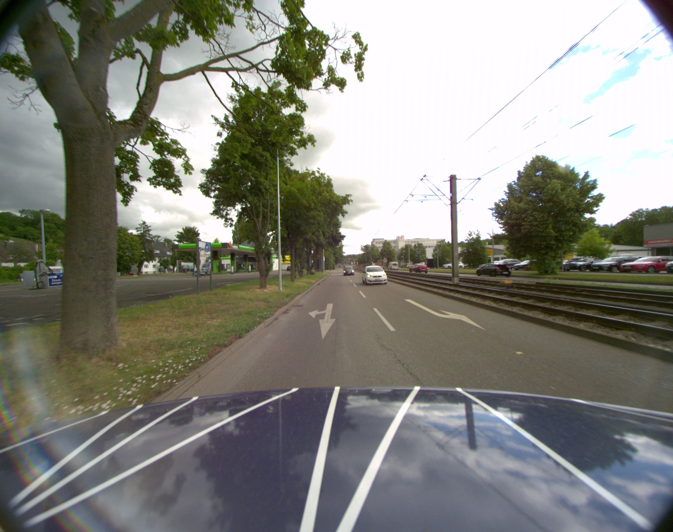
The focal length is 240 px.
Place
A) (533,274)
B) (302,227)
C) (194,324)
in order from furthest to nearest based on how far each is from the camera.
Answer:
(533,274) > (302,227) > (194,324)

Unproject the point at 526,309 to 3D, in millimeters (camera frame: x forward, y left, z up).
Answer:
(6885, -5493, -1180)

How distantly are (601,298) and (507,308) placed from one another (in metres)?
5.43

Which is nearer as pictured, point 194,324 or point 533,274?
point 194,324

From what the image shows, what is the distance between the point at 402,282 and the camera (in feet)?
65.5

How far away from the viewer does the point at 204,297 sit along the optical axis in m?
10.7

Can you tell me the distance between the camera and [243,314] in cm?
750

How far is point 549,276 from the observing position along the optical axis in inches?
879

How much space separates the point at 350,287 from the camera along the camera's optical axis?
60.5ft

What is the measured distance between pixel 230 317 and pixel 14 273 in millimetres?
59250

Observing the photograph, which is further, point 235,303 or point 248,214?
point 248,214

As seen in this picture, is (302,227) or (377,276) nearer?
(302,227)

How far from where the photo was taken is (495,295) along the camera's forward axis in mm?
10550

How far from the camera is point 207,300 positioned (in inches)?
391

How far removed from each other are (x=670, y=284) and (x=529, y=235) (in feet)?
32.9

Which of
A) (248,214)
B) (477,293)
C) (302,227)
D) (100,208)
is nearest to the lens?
(100,208)

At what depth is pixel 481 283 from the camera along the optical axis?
57.3ft

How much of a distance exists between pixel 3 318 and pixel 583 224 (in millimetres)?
35488

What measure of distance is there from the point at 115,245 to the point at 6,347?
79.5 metres

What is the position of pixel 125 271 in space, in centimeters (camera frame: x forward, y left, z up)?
(6893, 6208, -86)

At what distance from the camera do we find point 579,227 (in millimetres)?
21278

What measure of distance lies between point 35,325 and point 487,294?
629 inches

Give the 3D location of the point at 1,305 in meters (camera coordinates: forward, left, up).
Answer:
(9.71, 13.80, -1.49)
